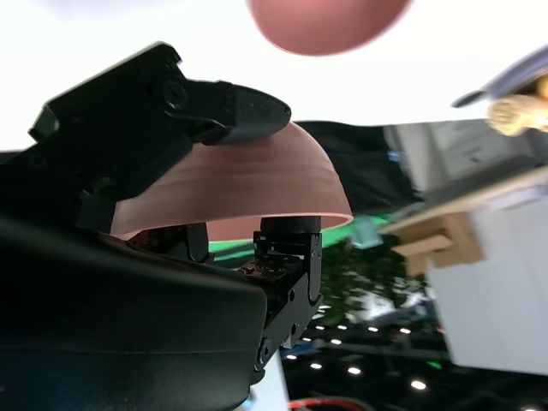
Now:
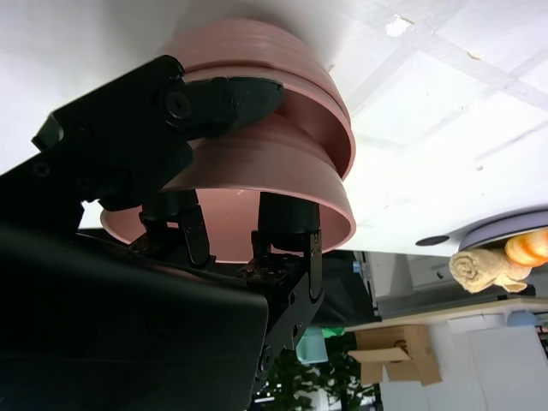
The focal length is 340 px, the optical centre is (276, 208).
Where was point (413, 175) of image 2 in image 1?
[447, 20]
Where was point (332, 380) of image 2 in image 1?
[379, 284]
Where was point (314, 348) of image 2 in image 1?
[367, 232]
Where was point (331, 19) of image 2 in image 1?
out of view
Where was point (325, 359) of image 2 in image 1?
[378, 241]
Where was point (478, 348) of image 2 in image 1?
[519, 222]
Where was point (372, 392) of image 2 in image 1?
[420, 289]
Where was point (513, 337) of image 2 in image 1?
out of view
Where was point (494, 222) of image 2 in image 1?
[527, 63]
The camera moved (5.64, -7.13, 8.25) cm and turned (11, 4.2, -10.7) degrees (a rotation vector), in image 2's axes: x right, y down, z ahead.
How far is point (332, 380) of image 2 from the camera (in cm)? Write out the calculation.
Match in image 1: (379, 284)
Lens distortion: small
With the camera's turn undone = (379, 284) rotated by (-11, -4.2, 10.7) degrees = (336, 371)
Disparity in y = 371 - 380 = -9 px, too small to triangulate
Depth ≈ 349.7 cm
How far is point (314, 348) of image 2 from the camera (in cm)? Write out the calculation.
Match in image 1: (367, 232)
Lens distortion: small
With the camera's turn undone = (367, 232) rotated by (-11, -4.2, 10.7) degrees = (331, 313)
Disparity in y = 313 - 348 = -35 px
Pixels from centre = 313 - 208 = 105 px
Depth = (focal length · move down - pixels from centre · move ahead) / disparity = (340 · (-7.13) - 105 · 8.25) / (-35) = (-2424.2 - 866.25) / (-35) = -3290.45 / (-35) = 94.0 cm
